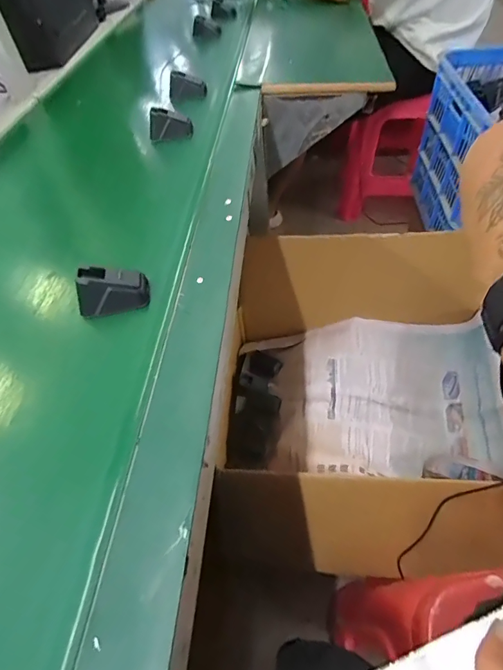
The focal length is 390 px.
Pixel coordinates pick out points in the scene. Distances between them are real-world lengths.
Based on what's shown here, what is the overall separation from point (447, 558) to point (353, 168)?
131.1 centimetres

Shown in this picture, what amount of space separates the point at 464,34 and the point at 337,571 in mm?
1405

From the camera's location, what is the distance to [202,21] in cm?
100.0

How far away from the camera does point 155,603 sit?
236mm

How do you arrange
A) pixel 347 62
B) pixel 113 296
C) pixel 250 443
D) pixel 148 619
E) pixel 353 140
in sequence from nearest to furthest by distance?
pixel 148 619 → pixel 113 296 → pixel 250 443 → pixel 347 62 → pixel 353 140

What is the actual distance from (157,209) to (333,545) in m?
1.009

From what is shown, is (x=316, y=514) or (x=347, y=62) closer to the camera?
(x=316, y=514)

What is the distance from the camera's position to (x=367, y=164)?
142.2cm

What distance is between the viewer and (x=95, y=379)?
1209 millimetres

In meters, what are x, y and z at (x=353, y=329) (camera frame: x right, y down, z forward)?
(0.210, -0.011, 0.810)

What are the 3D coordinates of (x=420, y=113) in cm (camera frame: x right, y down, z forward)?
(54.5, -71.3, 126.5)

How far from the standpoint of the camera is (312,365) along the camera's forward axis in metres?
0.802

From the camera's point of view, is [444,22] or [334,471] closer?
[334,471]

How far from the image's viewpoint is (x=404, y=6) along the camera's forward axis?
3.724ft

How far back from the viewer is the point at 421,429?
732mm

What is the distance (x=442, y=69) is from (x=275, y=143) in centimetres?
38.1

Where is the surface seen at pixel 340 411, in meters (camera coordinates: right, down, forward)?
(0.167, 0.144, 0.737)

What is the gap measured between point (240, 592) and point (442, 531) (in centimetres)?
39.9

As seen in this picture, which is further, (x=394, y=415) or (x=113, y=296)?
(x=394, y=415)

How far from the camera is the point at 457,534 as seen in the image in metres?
0.583

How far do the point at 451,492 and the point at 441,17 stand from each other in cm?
131.8

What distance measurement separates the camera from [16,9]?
760 millimetres

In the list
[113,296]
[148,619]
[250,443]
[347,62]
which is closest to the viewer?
[148,619]
